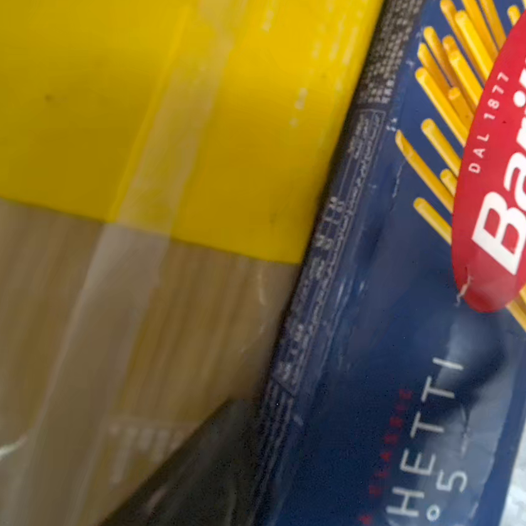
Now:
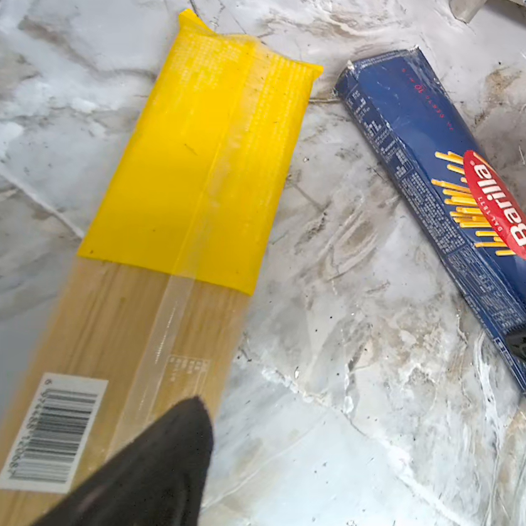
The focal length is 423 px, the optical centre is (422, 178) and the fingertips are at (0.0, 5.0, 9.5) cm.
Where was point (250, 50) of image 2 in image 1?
out of view
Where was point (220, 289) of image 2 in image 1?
[230, 259]
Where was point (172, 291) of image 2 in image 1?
[113, 267]
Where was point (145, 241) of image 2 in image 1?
[27, 126]
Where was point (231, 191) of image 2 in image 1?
[261, 13]
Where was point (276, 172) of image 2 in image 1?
out of view
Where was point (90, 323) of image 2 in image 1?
out of view
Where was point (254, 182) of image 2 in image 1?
out of view
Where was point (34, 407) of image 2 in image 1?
out of view
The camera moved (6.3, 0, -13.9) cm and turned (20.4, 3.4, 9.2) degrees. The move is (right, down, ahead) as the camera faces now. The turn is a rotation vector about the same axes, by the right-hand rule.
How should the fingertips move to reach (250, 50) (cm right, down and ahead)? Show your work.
In image 1: out of view, so can't triangulate
Estimated depth: about 26.4 cm
Right of the camera: about -10.8 cm
Down from the camera: about -7.5 cm
Offset = (right, down, depth) - fingertips = (-10.8, -7.5, 26.4) - (0.0, 5.0, 9.5) = (-10.8, -12.5, 16.9) cm
Between the fingers? no
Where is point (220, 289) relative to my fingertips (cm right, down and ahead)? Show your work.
In image 1: (230, 259)
Lens distortion: small
With the camera's turn undone = (230, 259) rotated by (-20.4, -3.4, -9.2) degrees = (196, 481)
Parallax in y = 481 - 289 = 192 px
Pixels from centre = 481 - 178 = 303 px
Depth = (focal length * move down - pixels from centre * move ahead) / parallax = (423 * 0 - 303 * (-13.9)) / 192 = (0 - (-4211.7)) / 192 = 4211.7 / 192 = 21.9 cm
Right of the camera: about -10.5 cm
Down from the camera: about 5.4 cm
Offset = (right, down, depth) - fingertips = (-10.5, 5.4, 21.9) - (0.0, 5.0, 9.5) = (-10.5, 0.4, 12.4) cm
Between the fingers? no
